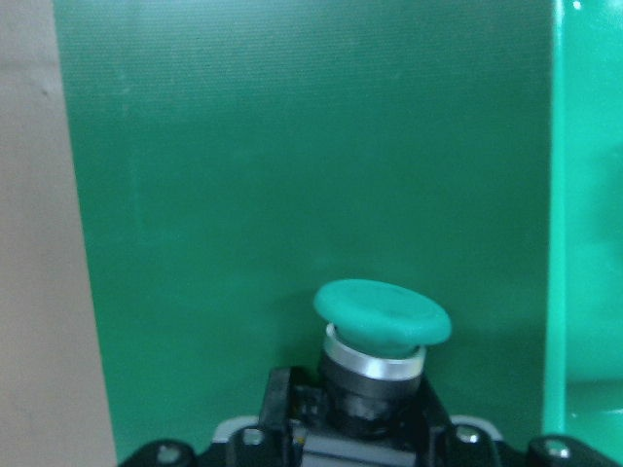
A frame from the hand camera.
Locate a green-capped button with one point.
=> (382, 315)
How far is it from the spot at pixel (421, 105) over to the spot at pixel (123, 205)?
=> About 99 millimetres
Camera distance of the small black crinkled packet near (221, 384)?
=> I can't tell, because I don't see any small black crinkled packet.
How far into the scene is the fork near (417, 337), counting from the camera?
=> No fork in view, so I can't say.
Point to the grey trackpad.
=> I don't see any grey trackpad in this image.
